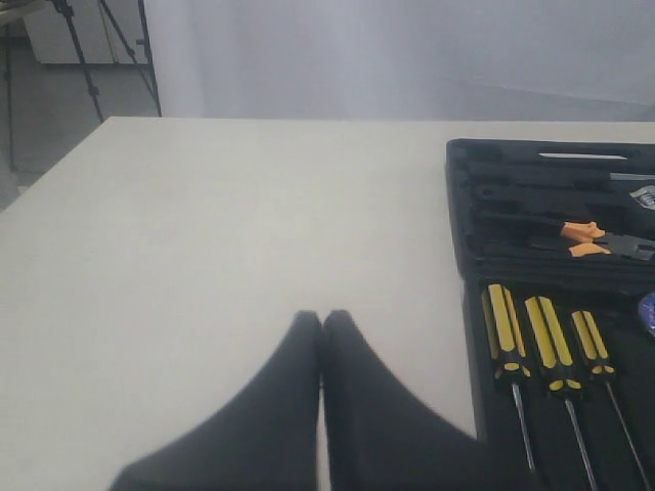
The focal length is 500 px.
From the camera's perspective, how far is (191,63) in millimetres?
843

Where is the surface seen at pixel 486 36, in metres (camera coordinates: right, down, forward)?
(0.268, -0.311, 0.847)

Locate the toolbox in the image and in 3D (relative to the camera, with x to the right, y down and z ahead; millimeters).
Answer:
[471, 205], at (133, -16, 459)

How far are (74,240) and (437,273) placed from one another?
1.063 feet

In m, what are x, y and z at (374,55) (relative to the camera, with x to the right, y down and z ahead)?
(0.082, -0.283, 0.855)

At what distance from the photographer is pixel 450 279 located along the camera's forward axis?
0.410 m

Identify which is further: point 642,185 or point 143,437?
point 642,185

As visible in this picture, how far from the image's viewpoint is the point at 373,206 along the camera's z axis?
1.659ft

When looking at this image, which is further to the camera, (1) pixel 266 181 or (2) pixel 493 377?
(1) pixel 266 181

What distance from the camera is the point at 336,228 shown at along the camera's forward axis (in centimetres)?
47.2

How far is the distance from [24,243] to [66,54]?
3138 mm

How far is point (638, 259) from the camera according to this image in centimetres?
38.9

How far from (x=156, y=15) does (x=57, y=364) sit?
611 mm

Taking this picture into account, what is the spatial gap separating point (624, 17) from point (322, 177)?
0.622 m

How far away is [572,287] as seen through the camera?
36.5cm

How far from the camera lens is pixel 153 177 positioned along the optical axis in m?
0.557

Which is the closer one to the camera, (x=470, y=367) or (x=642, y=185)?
(x=470, y=367)

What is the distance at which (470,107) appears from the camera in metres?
0.916
